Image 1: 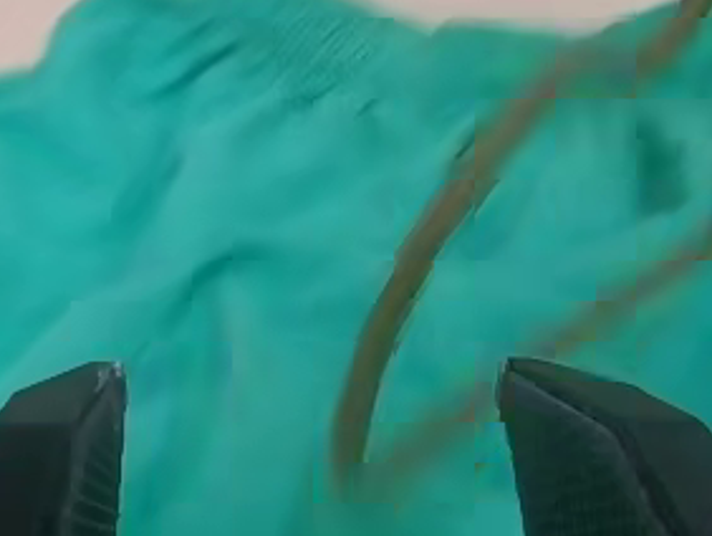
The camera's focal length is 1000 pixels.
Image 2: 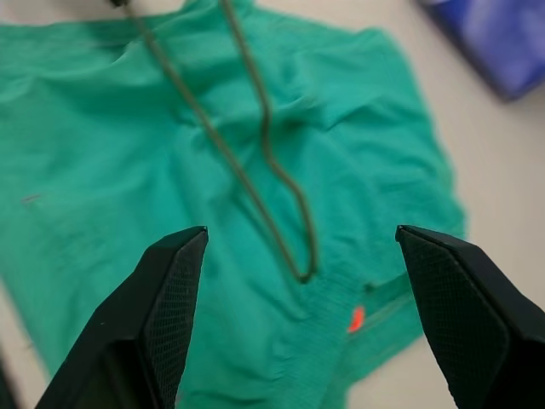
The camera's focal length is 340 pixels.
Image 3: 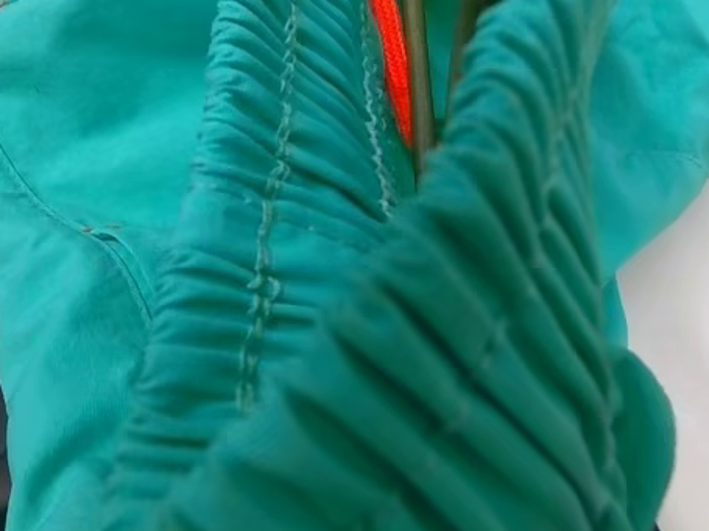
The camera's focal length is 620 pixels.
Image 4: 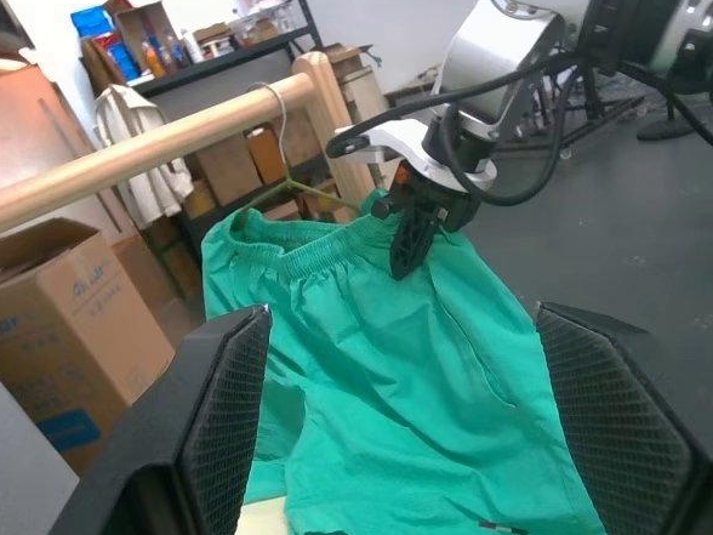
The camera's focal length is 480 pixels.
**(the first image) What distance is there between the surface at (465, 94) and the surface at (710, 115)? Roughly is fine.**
7 cm

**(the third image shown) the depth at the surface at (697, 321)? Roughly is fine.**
17 cm

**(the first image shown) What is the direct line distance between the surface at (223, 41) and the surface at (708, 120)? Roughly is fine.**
16 cm

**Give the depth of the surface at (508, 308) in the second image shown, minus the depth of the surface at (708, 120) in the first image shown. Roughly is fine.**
-25 cm

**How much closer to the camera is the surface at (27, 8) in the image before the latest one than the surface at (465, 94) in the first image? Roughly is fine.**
19 cm

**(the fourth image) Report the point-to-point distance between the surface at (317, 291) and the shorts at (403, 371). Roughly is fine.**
10 cm

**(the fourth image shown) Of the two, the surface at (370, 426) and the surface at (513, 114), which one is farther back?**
the surface at (370, 426)

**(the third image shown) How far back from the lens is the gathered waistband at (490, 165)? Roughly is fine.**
7 cm

